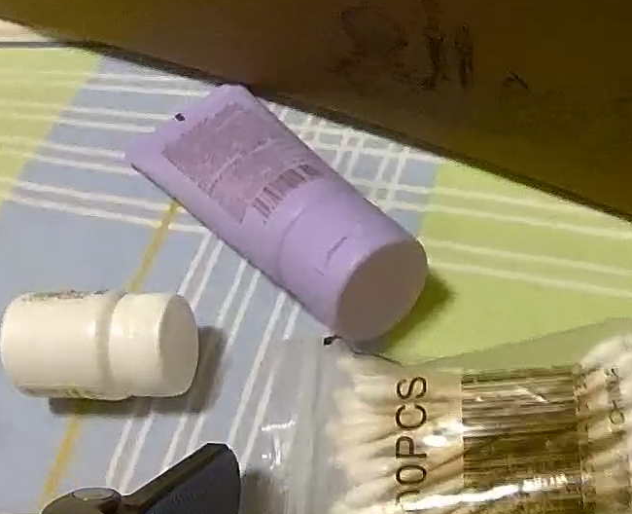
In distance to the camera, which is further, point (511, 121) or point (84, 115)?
point (84, 115)

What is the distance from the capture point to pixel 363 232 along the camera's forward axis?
0.519 feet

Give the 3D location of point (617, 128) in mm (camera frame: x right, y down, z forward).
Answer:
(68, -30, 154)

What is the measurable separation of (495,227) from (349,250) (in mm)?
51

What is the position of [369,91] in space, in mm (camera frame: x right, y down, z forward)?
(14, -46, 197)

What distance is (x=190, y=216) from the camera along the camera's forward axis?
0.704ft

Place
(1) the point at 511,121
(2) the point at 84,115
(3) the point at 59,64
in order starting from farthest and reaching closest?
(3) the point at 59,64 → (2) the point at 84,115 → (1) the point at 511,121

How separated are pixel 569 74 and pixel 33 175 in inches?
7.10

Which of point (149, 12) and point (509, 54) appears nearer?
point (509, 54)

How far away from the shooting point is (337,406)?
15.9 cm

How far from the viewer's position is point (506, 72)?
16.1cm

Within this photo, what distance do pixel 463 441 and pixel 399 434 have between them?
0.045 ft

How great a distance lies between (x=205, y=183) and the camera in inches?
7.72

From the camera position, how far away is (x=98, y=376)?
0.553 feet

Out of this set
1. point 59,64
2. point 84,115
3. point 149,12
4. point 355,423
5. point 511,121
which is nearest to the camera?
point 355,423

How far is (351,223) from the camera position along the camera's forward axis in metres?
0.161

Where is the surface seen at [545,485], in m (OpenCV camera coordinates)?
(0.042, 0.043, 0.126)

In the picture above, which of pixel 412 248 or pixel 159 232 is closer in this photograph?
pixel 412 248

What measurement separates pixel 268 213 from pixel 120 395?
58 mm

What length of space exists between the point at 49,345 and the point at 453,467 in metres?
0.101

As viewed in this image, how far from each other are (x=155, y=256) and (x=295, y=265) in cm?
6.1

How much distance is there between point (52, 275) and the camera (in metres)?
0.215

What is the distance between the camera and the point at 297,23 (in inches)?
7.49
